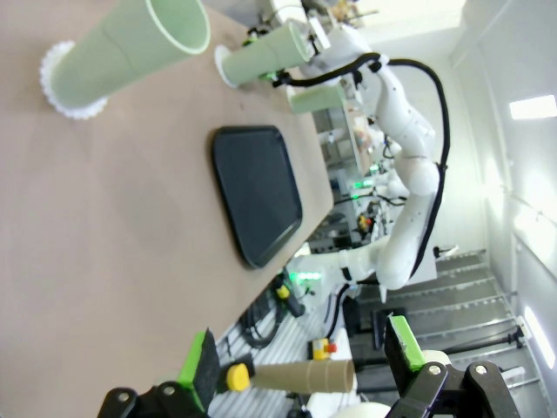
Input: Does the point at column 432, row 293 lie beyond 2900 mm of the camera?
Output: Yes
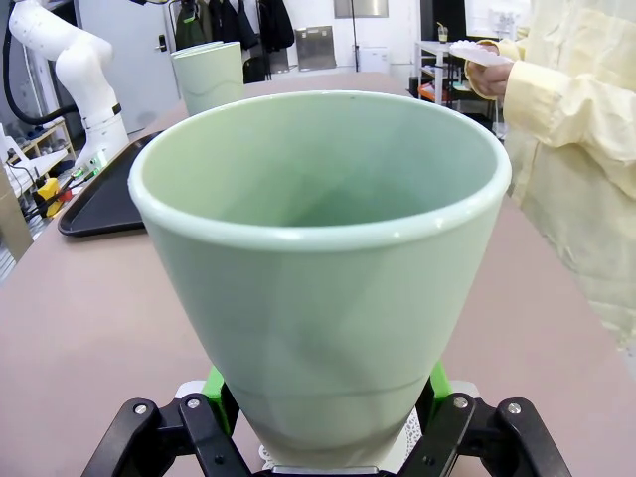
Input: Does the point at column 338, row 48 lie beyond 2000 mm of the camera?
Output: Yes
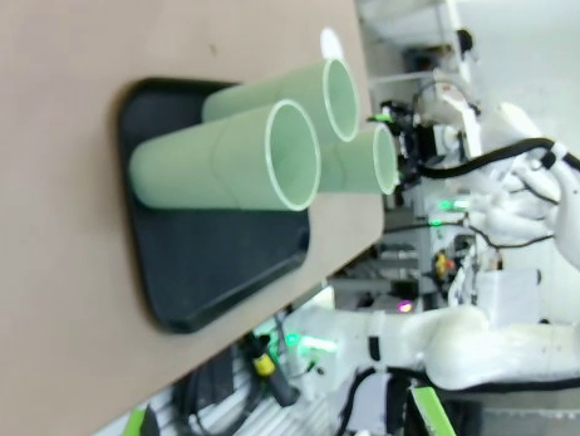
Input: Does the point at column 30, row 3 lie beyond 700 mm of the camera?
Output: No
